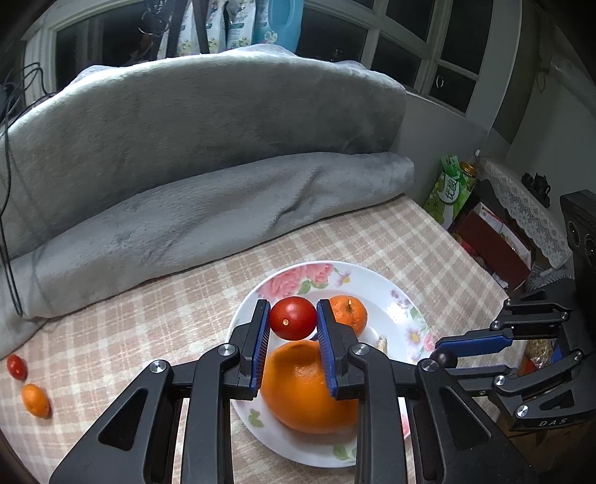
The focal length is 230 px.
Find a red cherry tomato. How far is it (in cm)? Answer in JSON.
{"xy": [292, 316], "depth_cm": 10.8}
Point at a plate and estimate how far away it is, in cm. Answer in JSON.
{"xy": [394, 316], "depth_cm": 19.6}
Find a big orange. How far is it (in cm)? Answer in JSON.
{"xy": [294, 392], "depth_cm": 10.9}
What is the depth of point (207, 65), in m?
0.144
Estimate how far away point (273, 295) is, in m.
0.191
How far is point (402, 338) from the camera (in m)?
0.183
